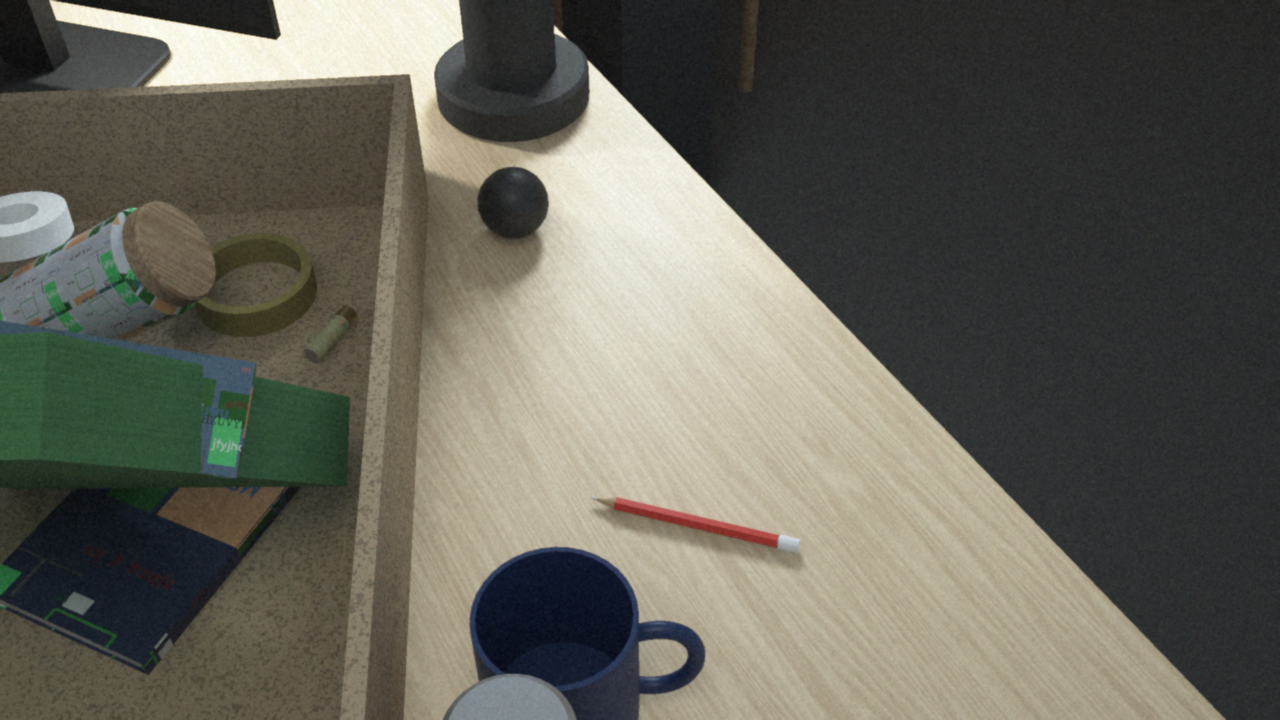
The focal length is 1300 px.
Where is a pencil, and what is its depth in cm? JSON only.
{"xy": [701, 523], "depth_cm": 83.6}
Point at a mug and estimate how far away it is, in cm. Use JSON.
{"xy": [573, 632], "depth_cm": 77.1}
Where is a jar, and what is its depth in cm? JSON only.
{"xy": [114, 276], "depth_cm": 84.4}
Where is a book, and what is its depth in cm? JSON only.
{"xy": [134, 563], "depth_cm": 80.6}
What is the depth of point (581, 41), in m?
2.115
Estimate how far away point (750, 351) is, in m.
0.956
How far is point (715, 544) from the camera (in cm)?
83.4
